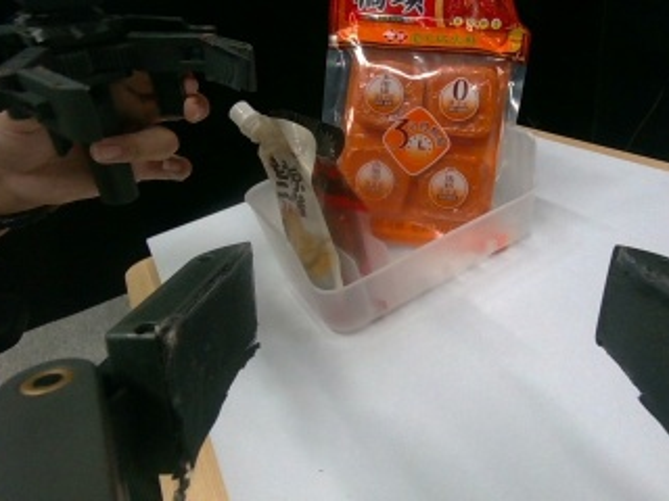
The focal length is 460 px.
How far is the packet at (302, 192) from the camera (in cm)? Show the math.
Physical size ≈ 12.7 cm
Edges: (268, 118), (342, 277)
Size in pixels = √((342 - 268)² + (277 - 118)²) = 175 px
Depth = focal length · physical size / size in pixels = 460 · 12.7 / 175 = 33.4 cm
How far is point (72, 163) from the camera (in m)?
0.29
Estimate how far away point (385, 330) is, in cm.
35.4
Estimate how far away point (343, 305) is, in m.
0.34
